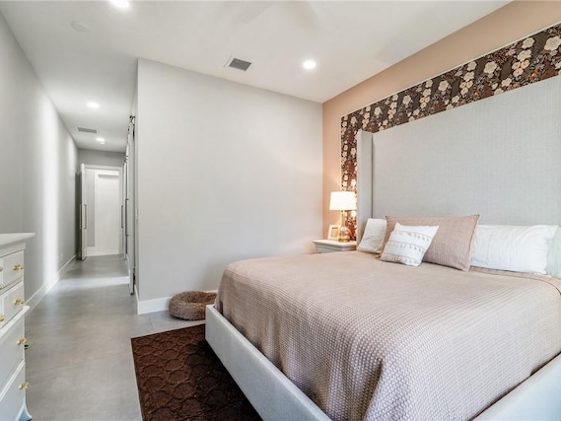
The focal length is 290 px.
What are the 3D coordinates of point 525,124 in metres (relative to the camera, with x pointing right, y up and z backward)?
(1.83, 0.64, -2.08)

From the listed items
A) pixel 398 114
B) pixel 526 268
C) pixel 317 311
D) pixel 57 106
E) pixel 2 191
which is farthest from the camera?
pixel 57 106

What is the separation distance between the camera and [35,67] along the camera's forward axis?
3.40 metres

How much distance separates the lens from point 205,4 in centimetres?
233

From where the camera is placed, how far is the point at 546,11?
204cm

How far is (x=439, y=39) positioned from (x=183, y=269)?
3.57m

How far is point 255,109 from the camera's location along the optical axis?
3832 mm

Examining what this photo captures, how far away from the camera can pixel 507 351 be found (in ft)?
3.77

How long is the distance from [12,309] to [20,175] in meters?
2.29

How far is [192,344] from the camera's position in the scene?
7.80ft

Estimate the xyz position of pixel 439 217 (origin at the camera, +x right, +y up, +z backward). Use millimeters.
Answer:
(1460, -63, -2601)

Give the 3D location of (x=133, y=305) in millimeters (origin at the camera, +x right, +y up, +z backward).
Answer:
(-1681, -1088, -3428)

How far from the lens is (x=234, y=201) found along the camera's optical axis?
3.68 metres

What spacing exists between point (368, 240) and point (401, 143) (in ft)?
3.61

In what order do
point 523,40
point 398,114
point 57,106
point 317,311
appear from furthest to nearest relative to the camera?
point 57,106 → point 398,114 → point 523,40 → point 317,311

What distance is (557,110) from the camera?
6.32 feet

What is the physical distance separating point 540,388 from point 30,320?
3.99 m

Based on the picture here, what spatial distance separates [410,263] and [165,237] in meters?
2.52

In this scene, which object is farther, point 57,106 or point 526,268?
point 57,106

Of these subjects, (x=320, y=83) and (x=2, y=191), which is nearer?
(x=2, y=191)

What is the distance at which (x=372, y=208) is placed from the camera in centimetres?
339

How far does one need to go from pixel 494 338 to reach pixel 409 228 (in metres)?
1.28

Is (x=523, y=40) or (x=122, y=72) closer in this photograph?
(x=523, y=40)
